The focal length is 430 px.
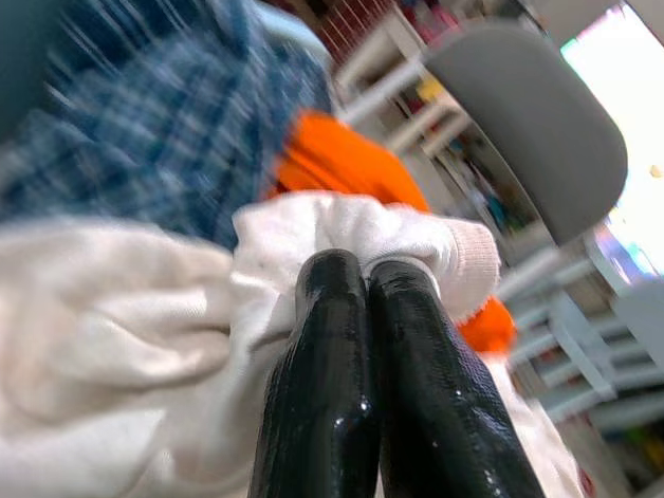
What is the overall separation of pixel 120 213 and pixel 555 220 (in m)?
0.742

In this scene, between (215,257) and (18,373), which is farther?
(215,257)

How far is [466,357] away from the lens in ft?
0.204

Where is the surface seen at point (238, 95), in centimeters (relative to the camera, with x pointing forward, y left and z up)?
(17.0, 3.8, 6.1)

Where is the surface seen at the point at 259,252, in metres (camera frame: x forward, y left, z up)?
(0.120, 0.021, -0.001)

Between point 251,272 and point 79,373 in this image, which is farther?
point 251,272

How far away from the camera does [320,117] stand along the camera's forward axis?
24.7cm

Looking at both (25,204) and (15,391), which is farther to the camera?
(25,204)

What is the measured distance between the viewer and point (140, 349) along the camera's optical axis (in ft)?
0.296

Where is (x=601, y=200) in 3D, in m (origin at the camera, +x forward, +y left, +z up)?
(0.703, -0.449, 0.081)

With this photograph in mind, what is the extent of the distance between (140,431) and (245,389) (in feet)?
0.073

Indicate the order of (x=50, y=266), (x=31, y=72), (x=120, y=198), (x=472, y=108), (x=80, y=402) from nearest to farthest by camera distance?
(x=80, y=402), (x=50, y=266), (x=120, y=198), (x=31, y=72), (x=472, y=108)

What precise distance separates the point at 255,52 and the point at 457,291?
0.130 m

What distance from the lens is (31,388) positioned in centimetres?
8.8

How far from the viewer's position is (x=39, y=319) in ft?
0.323

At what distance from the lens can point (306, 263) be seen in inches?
3.50

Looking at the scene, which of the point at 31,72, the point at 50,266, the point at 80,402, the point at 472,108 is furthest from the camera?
the point at 472,108

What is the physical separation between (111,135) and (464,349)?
145 mm

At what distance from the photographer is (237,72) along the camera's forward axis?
6.77 inches

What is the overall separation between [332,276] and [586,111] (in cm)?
79.0

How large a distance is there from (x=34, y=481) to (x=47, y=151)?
0.114 metres

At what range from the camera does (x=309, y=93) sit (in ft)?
0.895

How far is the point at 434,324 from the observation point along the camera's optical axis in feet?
0.217
